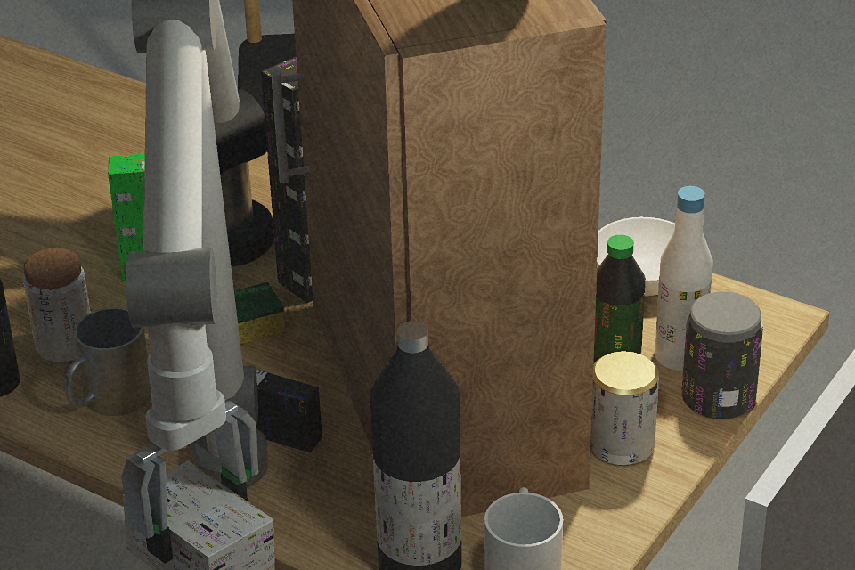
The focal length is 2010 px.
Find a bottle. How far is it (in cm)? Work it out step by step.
Pixel: (681, 277)
Edges: (659, 276), (710, 279)
Size in the image = sqrt((710 - 659)**2 + (279 - 276)**2) = 51 px
True size ~ 5.9 cm
Depth = focal length * true size / size in the image = 2010 * 5.9 / 51 = 232.5 cm
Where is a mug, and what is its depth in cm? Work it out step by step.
Pixel: (109, 363)
Edges: (100, 309), (109, 415)
Size in the image = sqrt((109 - 100)**2 + (415 - 309)**2) = 106 px
True size ~ 12.3 cm
Depth = focal length * true size / size in the image = 2010 * 12.3 / 106 = 233.2 cm
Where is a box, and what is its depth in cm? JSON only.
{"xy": [289, 411], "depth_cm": 224.0}
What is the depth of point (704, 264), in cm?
228.8
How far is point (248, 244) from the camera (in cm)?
253.7
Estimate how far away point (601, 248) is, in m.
2.514
